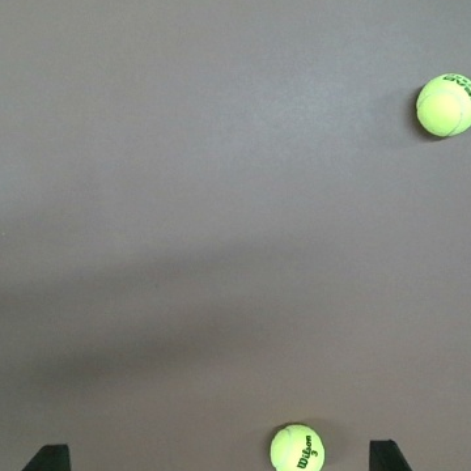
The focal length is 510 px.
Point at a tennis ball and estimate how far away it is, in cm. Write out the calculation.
Pixel: (450, 98)
Edge pixels: (448, 73), (448, 136)
Apparent span = 136 - 73 = 63 px
True span ~ 6.6 cm
Depth = focal length * true span / apparent span = 510 * 6.6 / 63 = 53.4 cm
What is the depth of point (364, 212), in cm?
61.8
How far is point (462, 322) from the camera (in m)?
0.643
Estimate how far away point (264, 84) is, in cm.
59.1
